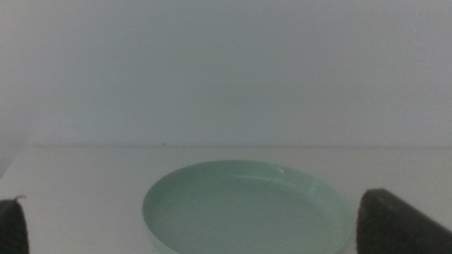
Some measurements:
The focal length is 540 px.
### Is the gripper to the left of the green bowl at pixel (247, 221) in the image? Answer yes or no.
yes

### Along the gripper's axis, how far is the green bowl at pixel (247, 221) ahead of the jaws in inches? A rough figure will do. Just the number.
13

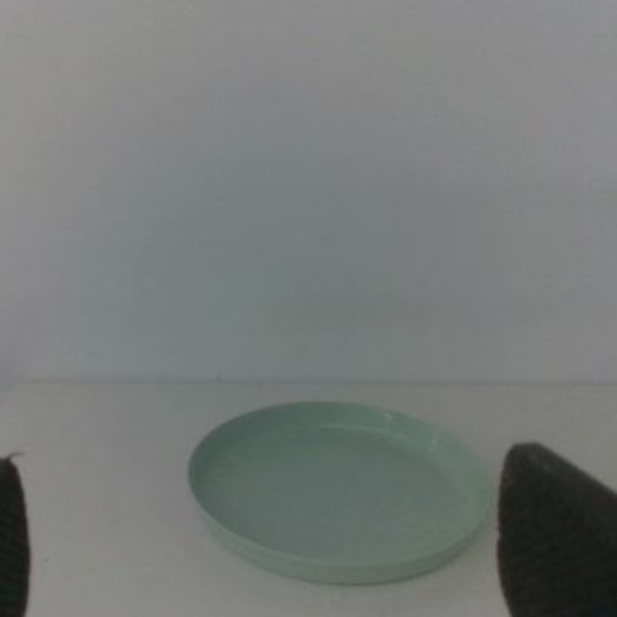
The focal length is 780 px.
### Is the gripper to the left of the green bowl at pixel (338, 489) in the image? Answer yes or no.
yes

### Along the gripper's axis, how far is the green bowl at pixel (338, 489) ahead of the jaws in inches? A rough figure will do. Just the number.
13

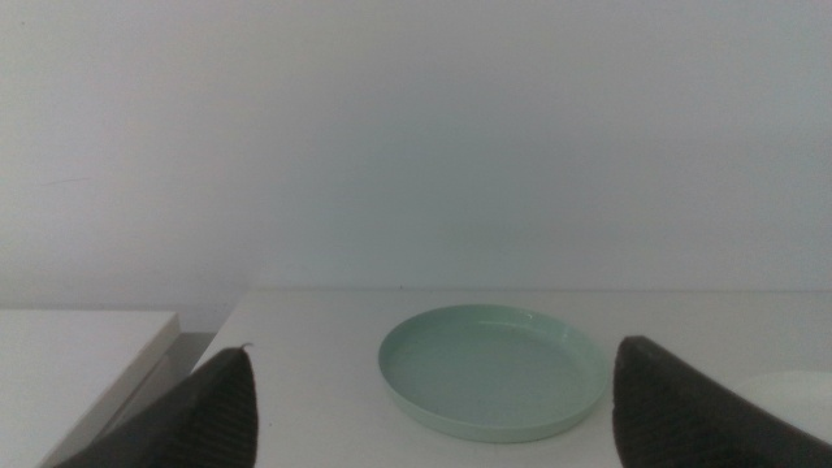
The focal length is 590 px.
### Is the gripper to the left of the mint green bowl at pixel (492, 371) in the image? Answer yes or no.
yes

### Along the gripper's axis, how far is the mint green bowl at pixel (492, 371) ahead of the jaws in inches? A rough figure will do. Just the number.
13

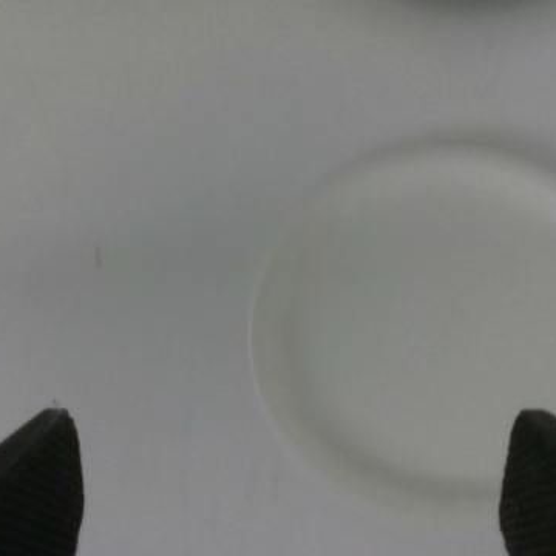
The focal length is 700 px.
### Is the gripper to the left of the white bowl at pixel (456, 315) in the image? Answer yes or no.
yes

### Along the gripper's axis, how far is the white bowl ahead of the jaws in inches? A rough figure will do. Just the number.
8

